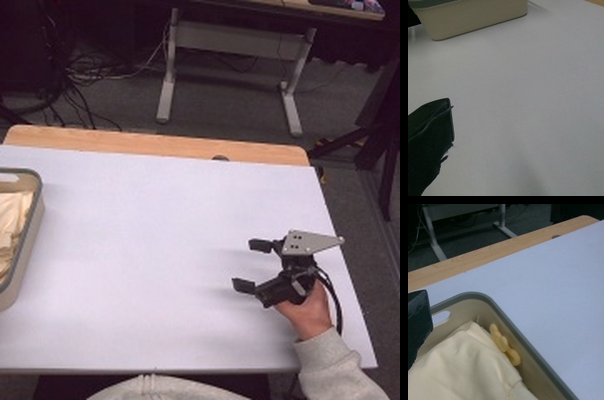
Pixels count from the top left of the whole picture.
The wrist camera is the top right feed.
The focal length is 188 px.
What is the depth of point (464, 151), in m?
0.204
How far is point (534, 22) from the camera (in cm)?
43.9
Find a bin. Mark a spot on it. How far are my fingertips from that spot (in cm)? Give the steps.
Where the fingertips would meet: pixel (540, 103), depth ≈ 11.2 cm
Bin: pixel (468, 10), depth ≈ 40.0 cm
Forward = object depth - fingertip depth = 40.0 - 11.2 = 28.8 cm
Right of the fingertips ≈ -13.1 cm
Down from the fingertips ≈ -18.1 cm
Straight-line distance = √(forward² + right² + down²) = √(28.8² + (-13.1)² + (-18.1)²) = 36.5 cm
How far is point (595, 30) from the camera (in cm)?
37.6
